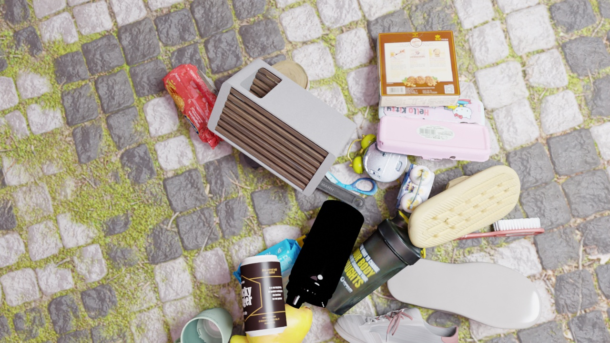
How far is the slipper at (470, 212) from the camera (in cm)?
79.7
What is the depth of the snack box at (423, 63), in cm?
82.5
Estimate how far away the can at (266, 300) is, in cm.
75.4
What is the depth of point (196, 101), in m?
0.829
